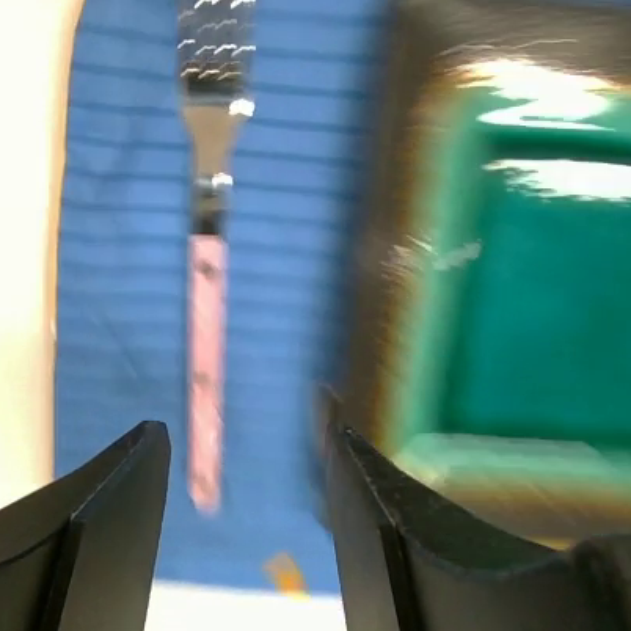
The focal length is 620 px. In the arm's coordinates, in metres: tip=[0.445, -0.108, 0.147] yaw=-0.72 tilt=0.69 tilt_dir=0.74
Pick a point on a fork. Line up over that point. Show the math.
Fork: pixel (215, 8)
Going straight down, the gripper lands at: (229, 345)
Error right in the picture ≈ -0.003 m
Error up in the picture ≈ 0.134 m
Picture right, in the arm's axes = (cos(yaw), sin(yaw)) = (cos(-0.72), sin(-0.72)) = (0.752, -0.659)
Picture up, in the arm's axes = (-sin(yaw), cos(yaw)) = (0.659, 0.752)
Move = error right × picture right + error up × picture up = -0.003 × (0.752, -0.659) + 0.134 × (0.659, 0.752) = (0.086, 0.103) m
New position = tip + move = (0.445, -0.108) + (0.086, 0.103) = (0.531, -0.005) m
Distance to move = √(0.086² + 0.103²) = 0.134 m
Lined up before the move (within 0.02 m)? 0.134 ≥ 0.02, so no
